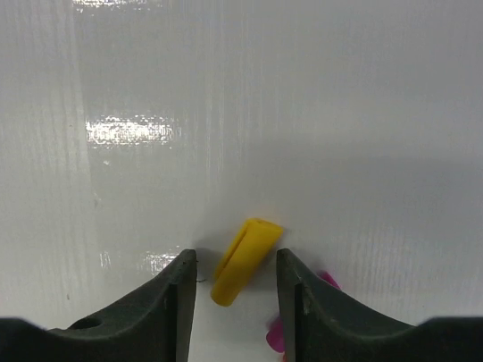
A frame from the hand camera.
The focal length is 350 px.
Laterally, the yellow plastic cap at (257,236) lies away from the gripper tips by 9 mm right.
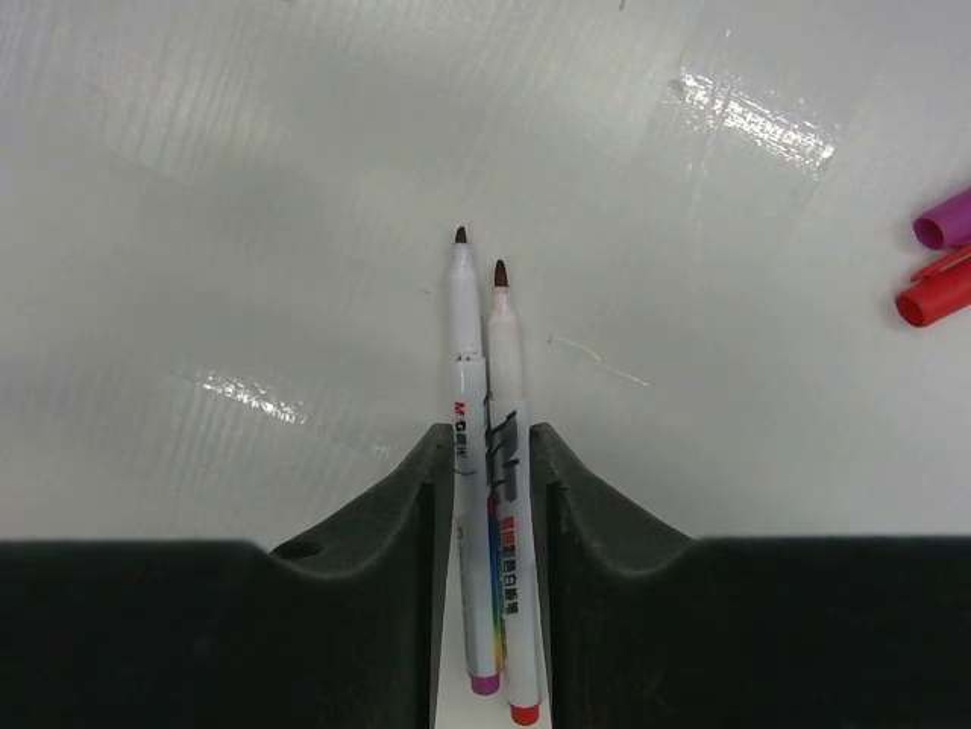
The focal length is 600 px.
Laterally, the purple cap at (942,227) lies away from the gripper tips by 115 mm right.
